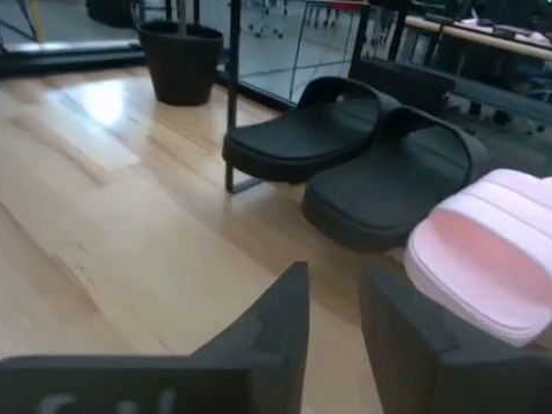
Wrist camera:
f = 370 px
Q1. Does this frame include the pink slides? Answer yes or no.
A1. Yes.

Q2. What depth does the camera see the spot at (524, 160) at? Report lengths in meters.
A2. 2.597

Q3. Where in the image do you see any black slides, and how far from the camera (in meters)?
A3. (365, 160), 0.322 metres

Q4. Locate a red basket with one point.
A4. Can't see any red basket.

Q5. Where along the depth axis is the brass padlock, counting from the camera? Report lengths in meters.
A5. Not in the image.

